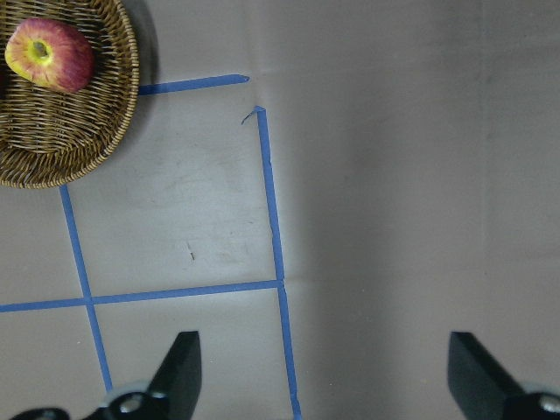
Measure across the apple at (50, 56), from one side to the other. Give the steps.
Real size ≈ 6.3 cm
Opposite edges: (40, 86), (62, 22)
Size in pixels = √((62 - 40)² + (86 - 22)²) = 68 px
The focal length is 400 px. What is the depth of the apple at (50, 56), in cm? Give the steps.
Distance from the camera = focal length × real size / size in pixels = 400 × 6.3 / 68 = 37.1 cm
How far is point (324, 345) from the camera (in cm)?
49.5
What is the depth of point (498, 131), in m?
0.436
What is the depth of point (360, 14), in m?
0.416
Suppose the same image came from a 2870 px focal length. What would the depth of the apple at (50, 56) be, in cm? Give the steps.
Distance from the camera = focal length × real size / size in pixels = 2870 × 6.3 / 68 = 265.9 cm
